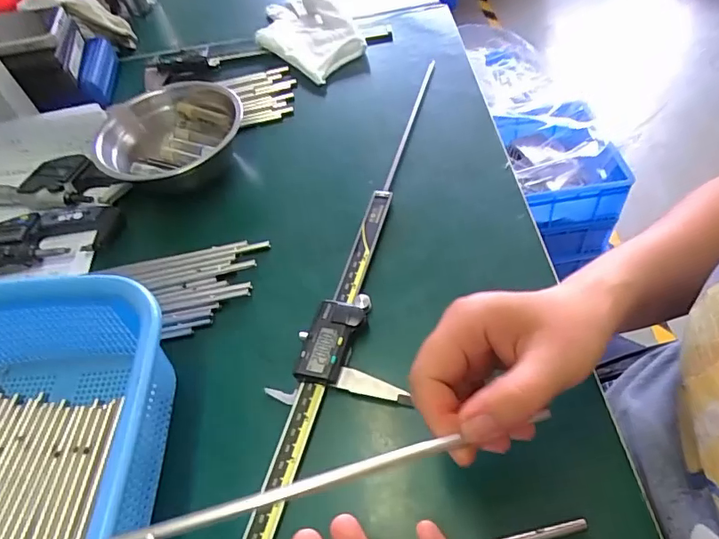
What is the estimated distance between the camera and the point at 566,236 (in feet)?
3.412

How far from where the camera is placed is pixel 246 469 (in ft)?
1.000

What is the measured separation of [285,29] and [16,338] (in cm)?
42.3

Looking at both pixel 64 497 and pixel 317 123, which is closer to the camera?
pixel 64 497

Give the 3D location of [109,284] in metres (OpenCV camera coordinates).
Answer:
(-0.150, 0.009, 0.314)

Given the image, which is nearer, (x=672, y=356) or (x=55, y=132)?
(x=672, y=356)

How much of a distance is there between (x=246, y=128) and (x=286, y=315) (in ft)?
0.759

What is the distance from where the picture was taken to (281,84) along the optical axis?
0.536m

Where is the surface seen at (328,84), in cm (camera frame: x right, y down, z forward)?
(-3.0, -19.0, 53.4)

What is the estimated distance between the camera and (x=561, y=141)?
105.5 centimetres

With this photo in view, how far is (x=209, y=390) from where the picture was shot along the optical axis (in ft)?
1.124

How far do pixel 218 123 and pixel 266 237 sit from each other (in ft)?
0.415

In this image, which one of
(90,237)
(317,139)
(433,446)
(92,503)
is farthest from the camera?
(317,139)

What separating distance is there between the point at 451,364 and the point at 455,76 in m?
0.383

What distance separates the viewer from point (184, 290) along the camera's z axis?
39.1cm

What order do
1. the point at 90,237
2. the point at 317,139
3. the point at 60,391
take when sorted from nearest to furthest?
the point at 60,391 < the point at 90,237 < the point at 317,139

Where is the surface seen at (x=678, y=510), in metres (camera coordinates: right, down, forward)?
(0.152, 0.114, 0.227)

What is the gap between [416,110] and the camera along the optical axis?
19.05 inches

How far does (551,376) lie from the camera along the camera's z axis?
214 mm

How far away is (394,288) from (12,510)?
0.267 meters

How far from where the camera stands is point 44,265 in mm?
424

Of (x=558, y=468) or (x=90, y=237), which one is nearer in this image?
(x=558, y=468)

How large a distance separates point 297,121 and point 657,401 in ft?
1.299
